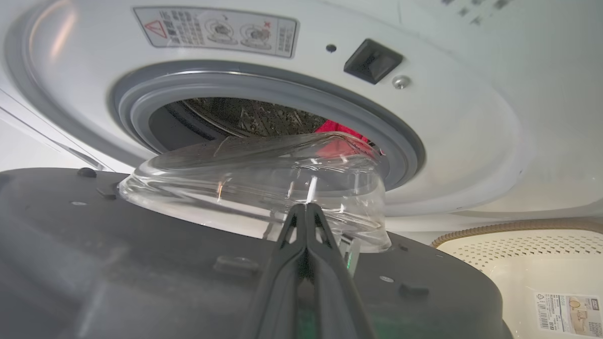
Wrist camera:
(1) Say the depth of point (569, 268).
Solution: 0.345 meters
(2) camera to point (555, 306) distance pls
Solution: 0.345 meters
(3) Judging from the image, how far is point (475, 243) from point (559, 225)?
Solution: 0.172 meters
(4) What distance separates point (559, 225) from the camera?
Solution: 0.270 meters
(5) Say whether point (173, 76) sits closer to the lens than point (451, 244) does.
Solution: yes
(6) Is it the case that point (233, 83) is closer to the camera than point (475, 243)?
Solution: yes
